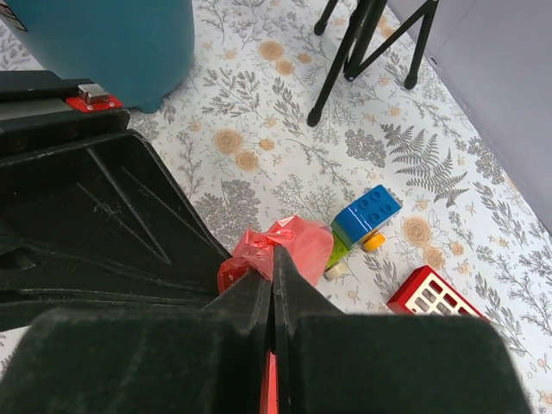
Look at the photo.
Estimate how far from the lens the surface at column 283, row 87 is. The depth is 520 mm.
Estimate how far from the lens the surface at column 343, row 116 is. The depth is 512 mm.
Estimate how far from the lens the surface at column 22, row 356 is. The depth is 32 mm.
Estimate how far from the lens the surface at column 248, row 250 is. The depth is 132 mm.
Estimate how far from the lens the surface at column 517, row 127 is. The depth is 480 mm.
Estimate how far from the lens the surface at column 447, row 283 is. The depth is 402 mm.
